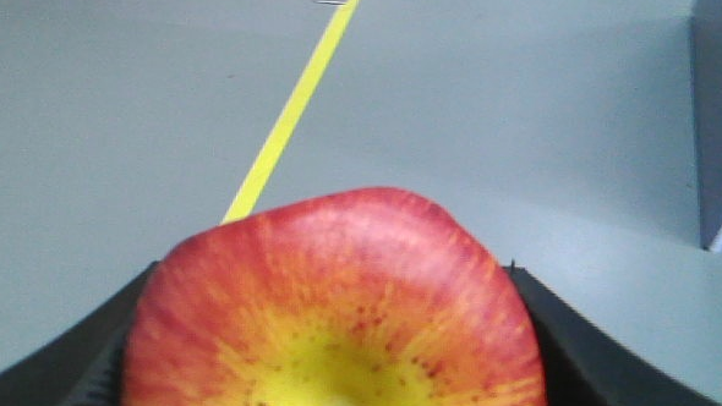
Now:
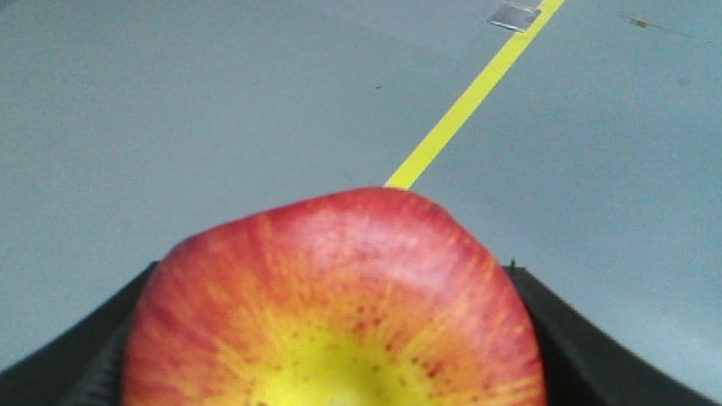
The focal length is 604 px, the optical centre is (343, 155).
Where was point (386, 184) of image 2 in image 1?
[259, 152]
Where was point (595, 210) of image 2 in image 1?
[437, 130]
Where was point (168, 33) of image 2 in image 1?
[4, 74]
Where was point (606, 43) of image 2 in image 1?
out of view
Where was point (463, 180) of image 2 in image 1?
[326, 134]
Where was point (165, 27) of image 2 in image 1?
[0, 69]
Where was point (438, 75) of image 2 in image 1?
[282, 54]
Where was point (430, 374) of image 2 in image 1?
moved
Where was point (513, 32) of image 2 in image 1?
[336, 6]
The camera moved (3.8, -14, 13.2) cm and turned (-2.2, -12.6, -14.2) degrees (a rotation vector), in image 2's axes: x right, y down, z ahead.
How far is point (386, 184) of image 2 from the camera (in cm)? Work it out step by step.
In image 1: (259, 152)
Lens distortion: small
Corrected for the turn = (259, 152) rotated by (2.2, 12.6, 14.2) degrees = (397, 125)
Shift in y = 125 - 184 = -59 px
Pixels from centre = 125 - 155 = -30 px
Depth = (focal length * move down - pixels from centre * move ahead) / shift = (604 * (-14) - (-30) * 13.2) / (-59) = (-8456 - (-396)) / (-59) = -8060 / (-59) = 136.6 cm
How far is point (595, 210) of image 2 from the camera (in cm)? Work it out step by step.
In image 1: (437, 130)
Lens distortion: small
Corrected for the turn = (437, 130) rotated by (2.2, 12.6, 14.2) degrees = (586, 147)
Shift in y = 147 - 210 = -63 px
Pixels from centre = 147 - 155 = -8 px
Depth = (focal length * move down - pixels from centre * move ahead) / shift = (604 * (-14) - (-8) * 13.2) / (-63) = (-8456 - (-105.6)) / (-63) = -8350.4 / (-63) = 132.5 cm
